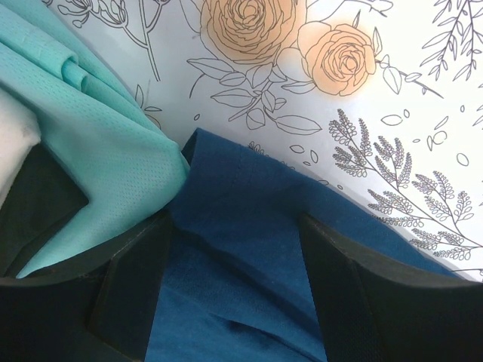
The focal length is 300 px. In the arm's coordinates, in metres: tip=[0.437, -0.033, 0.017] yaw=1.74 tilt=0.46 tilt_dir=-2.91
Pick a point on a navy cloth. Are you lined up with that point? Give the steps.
Navy cloth: pixel (241, 226)
Spot straight below the gripper: (232, 219)
Offset right in the image: about 0.004 m
Offset up in the image: about -0.005 m
Image right, in the arm's axes = (cos(yaw), sin(yaw)) = (cos(1.74), sin(1.74)) = (-0.168, 0.986)
Image up, in the arm's axes = (-sin(yaw), cos(yaw)) = (-0.986, -0.168)
Move = offset right * image right + offset up * image up = 0.004 * (-0.168, 0.986) + (-0.005) * (-0.986, -0.168) = (0.004, 0.005) m
New position = tip + move = (0.437, -0.033) + (0.004, 0.005) = (0.441, -0.028) m
Length of the move = sqrt(0.004^2 + 0.005^2) = 0.006 m
Lined up (within 0.02 m)? 0.006 < 0.02, so yes
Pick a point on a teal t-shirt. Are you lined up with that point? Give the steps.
Teal t-shirt: pixel (98, 128)
Spot straight below the gripper: (232, 219)
Offset right in the image: about -0.048 m
Offset up in the image: about 0.052 m
Image right, in the arm's axes = (cos(yaw), sin(yaw)) = (cos(1.74), sin(1.74)) = (-0.168, 0.986)
Image up, in the arm's axes = (-sin(yaw), cos(yaw)) = (-0.986, -0.168)
Move = offset right * image right + offset up * image up = -0.048 * (-0.168, 0.986) + 0.052 * (-0.986, -0.168) = (-0.043, -0.056) m
New position = tip + move = (0.437, -0.033) + (-0.043, -0.056) = (0.394, -0.089) m
Length of the move = sqrt((-0.043)^2 + (-0.056)^2) = 0.071 m
Lined up (within 0.02 m)? 0.071 >= 0.02, so no
